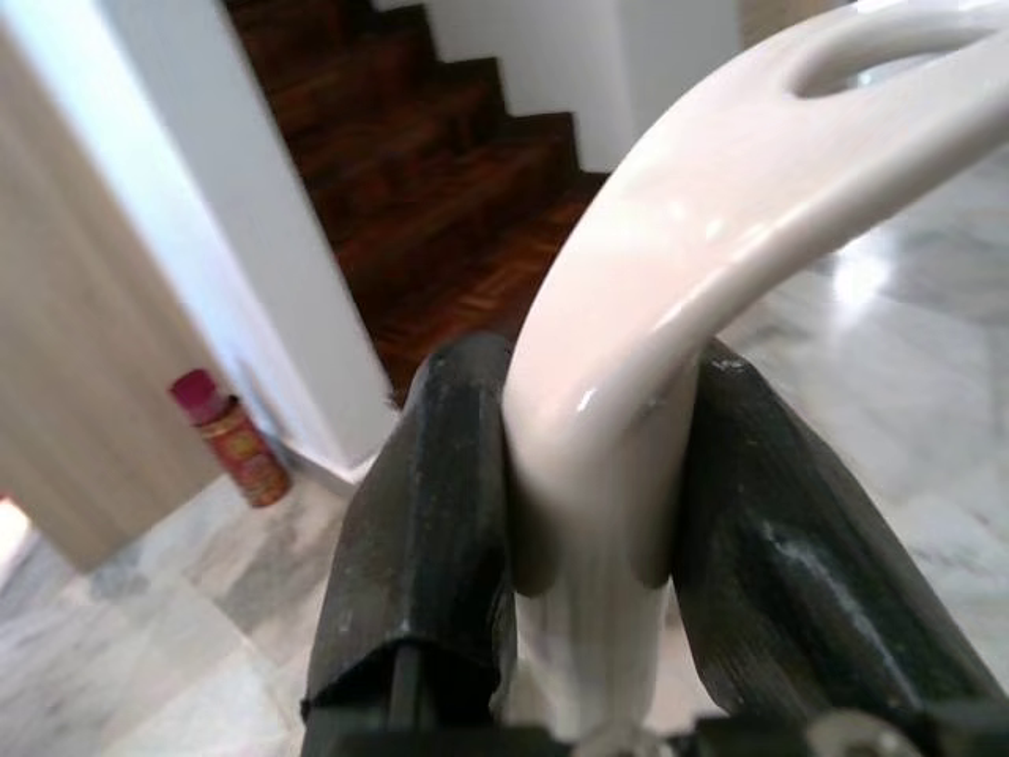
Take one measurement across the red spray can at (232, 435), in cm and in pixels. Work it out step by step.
Real span ~ 9.6 cm
Edges: (211, 451), (253, 421)
Span in pixels = sqrt((253 - 211)**2 + (451 - 421)**2) = 52 px
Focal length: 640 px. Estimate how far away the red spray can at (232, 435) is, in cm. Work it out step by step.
Distance from the camera = focal length * real span / span in pixels = 640 * 9.6 / 52 = 118.2 cm
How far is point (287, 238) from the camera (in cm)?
97.2
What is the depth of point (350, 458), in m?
1.17
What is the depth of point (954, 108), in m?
0.08
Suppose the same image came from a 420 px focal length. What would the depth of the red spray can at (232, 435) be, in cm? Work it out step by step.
Distance from the camera = focal length * real span / span in pixels = 420 * 9.6 / 52 = 77.5 cm
